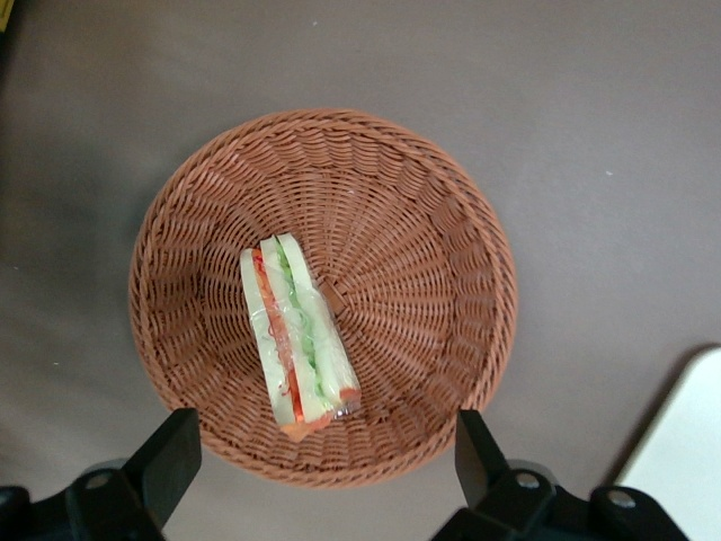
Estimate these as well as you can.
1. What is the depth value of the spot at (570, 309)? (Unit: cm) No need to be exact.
The spot at (570, 309) sits about 37 centimeters away.
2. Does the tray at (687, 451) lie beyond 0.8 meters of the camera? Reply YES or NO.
NO
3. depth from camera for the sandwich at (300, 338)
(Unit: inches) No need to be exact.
Estimated at 11 inches.
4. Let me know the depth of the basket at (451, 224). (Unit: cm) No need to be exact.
That's 34 centimeters.
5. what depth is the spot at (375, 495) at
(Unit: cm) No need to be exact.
It's about 41 centimeters away.
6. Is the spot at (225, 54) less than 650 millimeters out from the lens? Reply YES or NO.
YES
